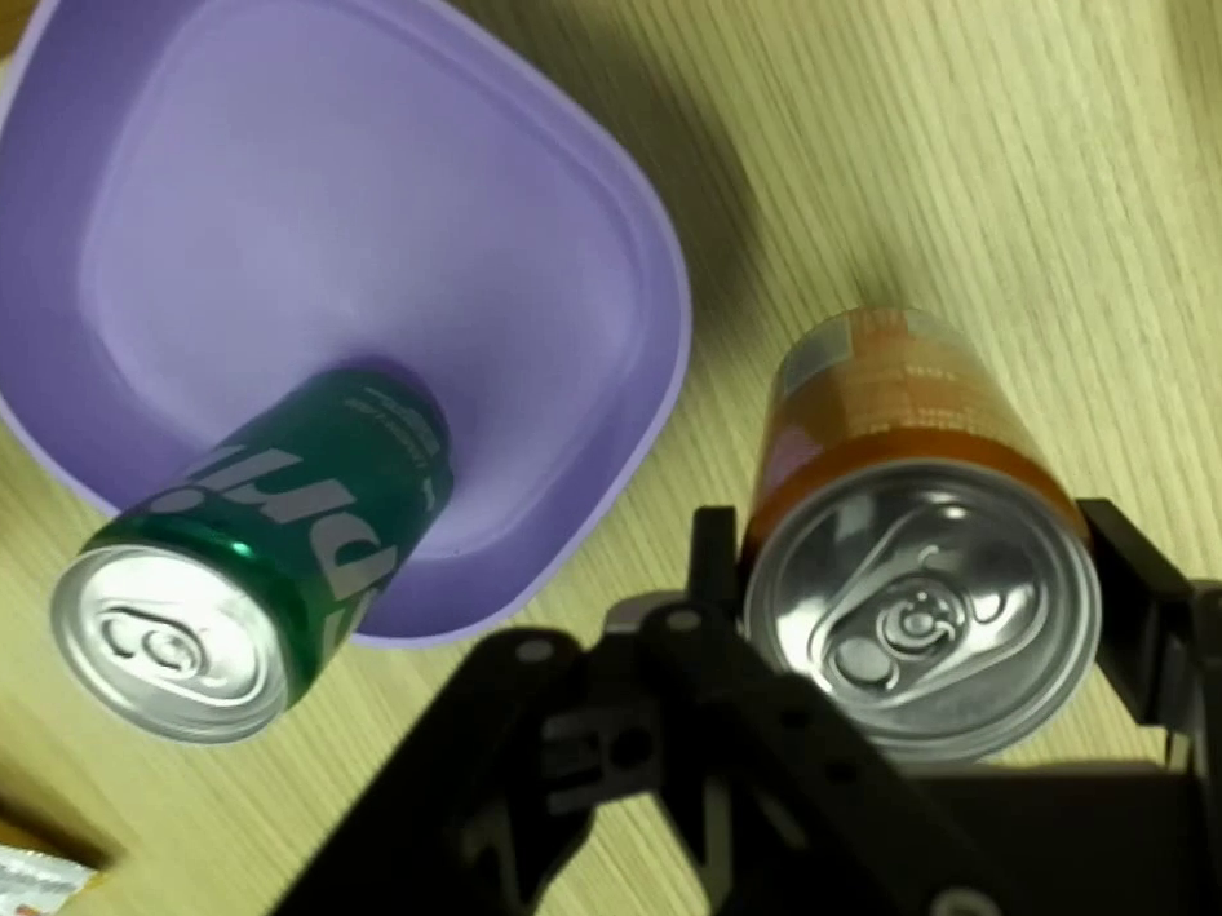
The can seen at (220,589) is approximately 54 millimetres in width.
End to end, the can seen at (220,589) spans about 111 millimetres.
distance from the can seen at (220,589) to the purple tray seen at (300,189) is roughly 130 millimetres
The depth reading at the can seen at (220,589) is 196 millimetres.
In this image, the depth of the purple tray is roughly 271 millimetres.
